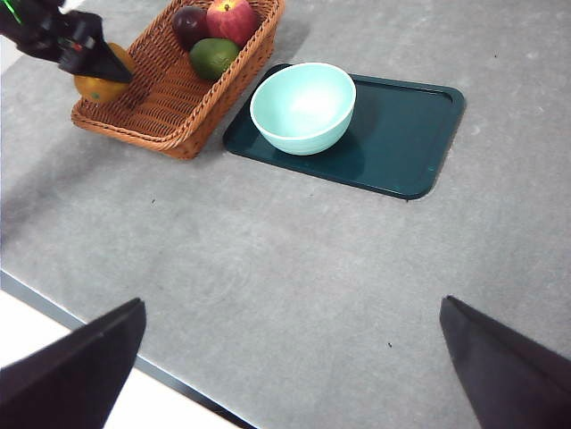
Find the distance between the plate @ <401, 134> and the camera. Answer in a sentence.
Looking through the camera, the plate @ <401, 134> is about 18.4 in away.
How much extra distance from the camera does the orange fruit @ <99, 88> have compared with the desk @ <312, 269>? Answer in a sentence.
Measured from the camera, the orange fruit @ <99, 88> sits behind the desk @ <312, 269> by 3.6 in.
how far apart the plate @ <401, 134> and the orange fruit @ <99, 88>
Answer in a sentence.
The distance of the plate @ <401, 134> from the orange fruit @ <99, 88> is about 14.5 in.
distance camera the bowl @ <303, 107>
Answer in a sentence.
The distance between the lens and the bowl @ <303, 107> is 19.8 in.
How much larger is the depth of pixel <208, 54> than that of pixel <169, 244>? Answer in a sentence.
The difference in camera distance, pixel <208, 54> minus pixel <169, 244>, is 3.2 in.
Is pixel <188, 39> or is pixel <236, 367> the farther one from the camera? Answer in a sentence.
Of pixel <188, 39> and pixel <236, 367>, the more distant from the viewpoint is pixel <188, 39>.
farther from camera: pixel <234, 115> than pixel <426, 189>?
yes
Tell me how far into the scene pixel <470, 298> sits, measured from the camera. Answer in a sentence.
The range from the camera to pixel <470, 298> is 14.1 in.
